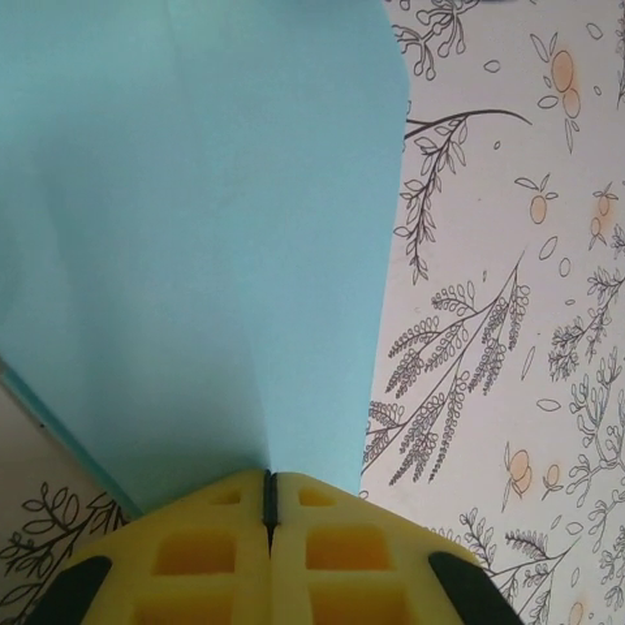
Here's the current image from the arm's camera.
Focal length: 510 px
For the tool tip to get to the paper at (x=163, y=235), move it 17 millimeters left, 48 millimeters up and 9 millimeters forward.
